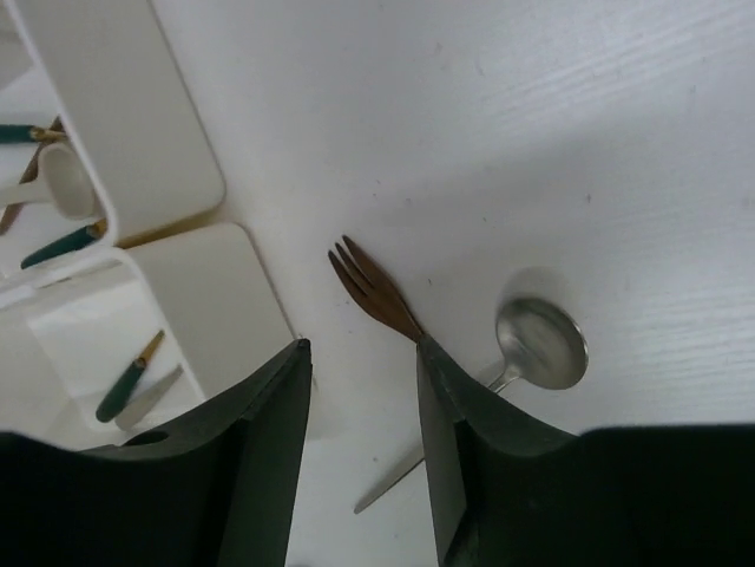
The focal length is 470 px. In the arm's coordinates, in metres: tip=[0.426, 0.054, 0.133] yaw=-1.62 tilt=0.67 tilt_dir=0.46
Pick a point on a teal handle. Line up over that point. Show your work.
Teal handle: pixel (113, 402)
Spot straight below the gripper: (443, 266)
Offset right in the image ≈ -0.252 m
Offset up in the image ≈ -0.123 m
Image right, in the arm's axes = (cos(yaw), sin(yaw)) = (cos(-1.62), sin(-1.62)) = (-0.049, -0.999)
Image up, in the arm's axes = (-sin(yaw), cos(yaw)) = (0.999, -0.049)
Move = offset right × image right + offset up × image up = -0.252 × (-0.049, -0.999) + (-0.123) × (0.999, -0.049) = (-0.111, 0.258) m
Target = tip + move = (0.426, 0.054) + (-0.111, 0.258) = (0.315, 0.312) m
Distance to move = √((-0.111)² + 0.258²) = 0.281 m
Lined up already (within 0.02 m)? 0.281 ≥ 0.02, so no
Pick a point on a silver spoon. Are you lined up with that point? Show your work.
Silver spoon: pixel (540, 341)
Spot straight below the gripper: (443, 266)
Offset right in the image ≈ 0.051 m
Offset up in the image ≈ -0.035 m
Image right, in the arm's axes = (cos(yaw), sin(yaw)) = (cos(-1.62), sin(-1.62)) = (-0.049, -0.999)
Image up, in the arm's axes = (-sin(yaw), cos(yaw)) = (0.999, -0.049)
Move = offset right × image right + offset up × image up = 0.051 × (-0.049, -0.999) + (-0.035) × (0.999, -0.049) = (-0.037, -0.049) m
Target = tip + move = (0.426, 0.054) + (-0.037, -0.049) = (0.389, 0.005) m
Distance to move = √((-0.037)² + (-0.049)²) = 0.061 m
Lined up (within 0.02 m)? 0.061 ≥ 0.02, so no
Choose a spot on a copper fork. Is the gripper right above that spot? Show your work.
Copper fork: pixel (366, 280)
Spot straight below the gripper: (443, 266)
Offset right in the image ≈ -0.043 m
Offset up in the image ≈ -0.010 m
Image right, in the arm's axes = (cos(yaw), sin(yaw)) = (cos(-1.62), sin(-1.62)) = (-0.049, -0.999)
Image up, in the arm's axes = (-sin(yaw), cos(yaw)) = (0.999, -0.049)
Move = offset right × image right + offset up × image up = -0.043 × (-0.049, -0.999) + (-0.010) × (0.999, -0.049) = (-0.008, 0.043) m
Target = tip + move = (0.426, 0.054) + (-0.008, 0.043) = (0.418, 0.097) m
Distance to move = √((-0.008)² + 0.043²) = 0.044 m
Lined up (within 0.02 m)? 0.044 ≥ 0.02, so no
